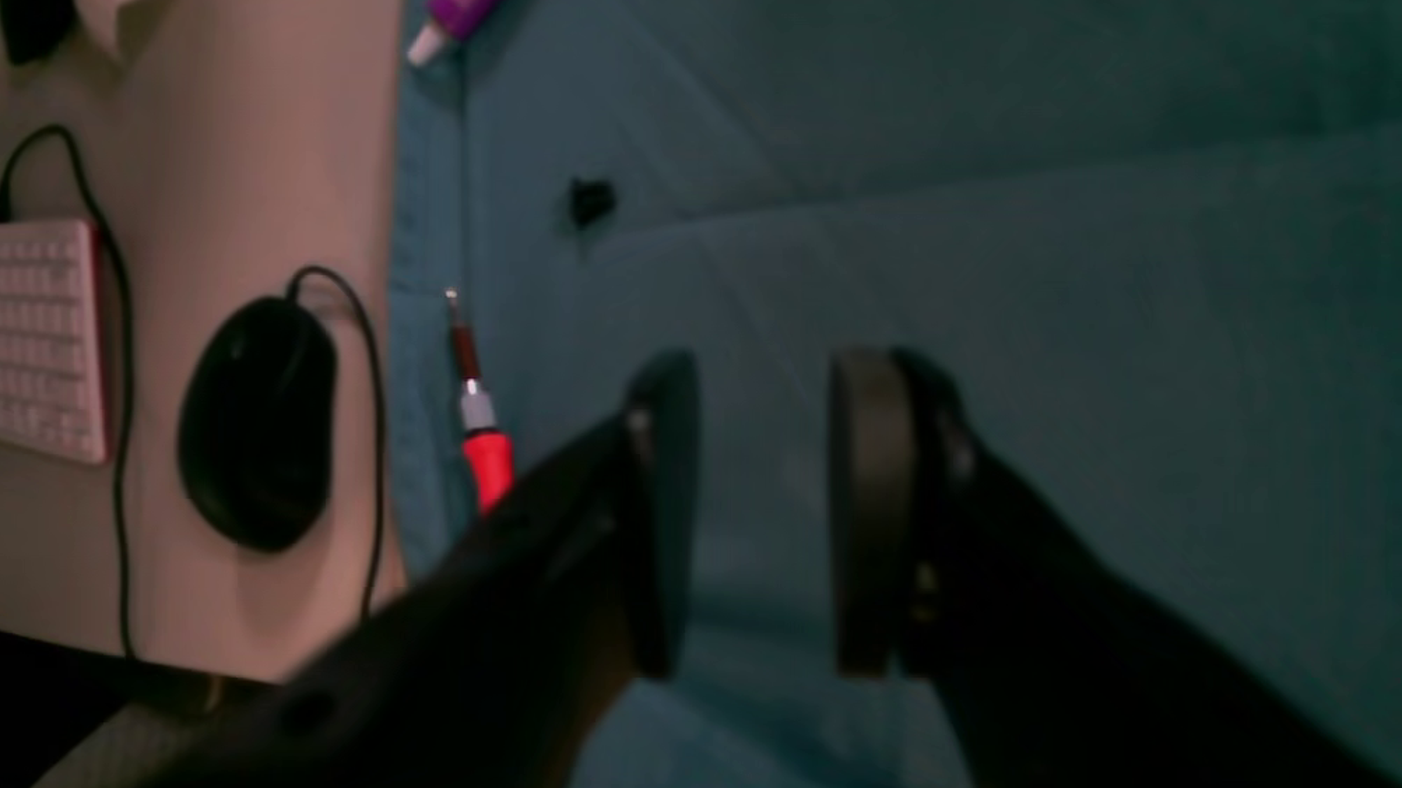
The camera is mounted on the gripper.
The estimated width of the mouse is 60 mm.
Along its longest axis, the mouse measures 103 mm.
In camera coordinates, the mouse has a depth of 304 mm.
